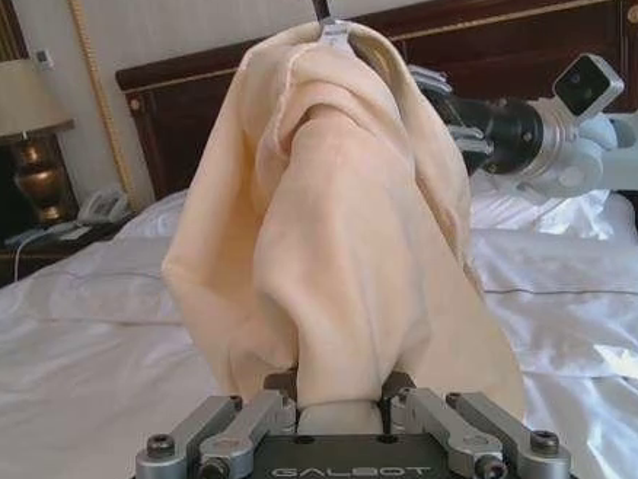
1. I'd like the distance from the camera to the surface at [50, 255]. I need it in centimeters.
Maybe 222.7 centimeters.
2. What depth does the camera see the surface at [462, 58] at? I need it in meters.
1.817 meters from the camera.
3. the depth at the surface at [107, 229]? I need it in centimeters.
Roughly 232.3 centimeters.
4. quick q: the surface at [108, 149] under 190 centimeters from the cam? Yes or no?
No.
